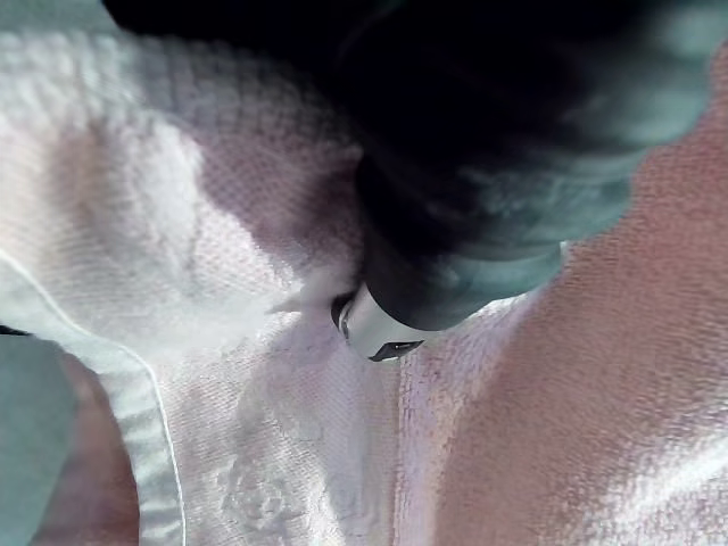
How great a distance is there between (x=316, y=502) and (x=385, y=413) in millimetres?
44

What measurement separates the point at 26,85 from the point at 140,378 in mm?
87

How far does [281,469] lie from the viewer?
0.414 feet

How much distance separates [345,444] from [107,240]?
0.324 feet

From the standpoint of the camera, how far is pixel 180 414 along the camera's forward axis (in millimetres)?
123

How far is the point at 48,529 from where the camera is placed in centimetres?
14.3

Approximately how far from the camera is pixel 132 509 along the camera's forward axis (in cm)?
14.7

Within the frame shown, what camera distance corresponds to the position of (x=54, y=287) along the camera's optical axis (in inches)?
3.58

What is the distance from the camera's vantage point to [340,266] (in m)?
0.095

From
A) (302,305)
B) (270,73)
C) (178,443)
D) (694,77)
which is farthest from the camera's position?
(178,443)

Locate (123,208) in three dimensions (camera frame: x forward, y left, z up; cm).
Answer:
(8.3, 6.1, 1.8)

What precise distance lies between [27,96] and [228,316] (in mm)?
65

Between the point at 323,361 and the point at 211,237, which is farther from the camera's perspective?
the point at 323,361

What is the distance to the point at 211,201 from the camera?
0.277ft

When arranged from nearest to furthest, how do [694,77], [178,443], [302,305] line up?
[694,77], [302,305], [178,443]

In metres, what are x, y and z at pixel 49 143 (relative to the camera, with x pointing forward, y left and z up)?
(0.074, 0.070, 0.030)

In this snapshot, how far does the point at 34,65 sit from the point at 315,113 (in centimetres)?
5.4

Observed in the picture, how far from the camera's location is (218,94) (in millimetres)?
75

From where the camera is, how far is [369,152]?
0.070m

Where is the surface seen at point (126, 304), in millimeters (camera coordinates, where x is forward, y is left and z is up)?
(98, 70, -6)

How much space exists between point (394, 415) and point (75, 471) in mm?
145

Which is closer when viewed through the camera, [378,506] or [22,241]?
[22,241]
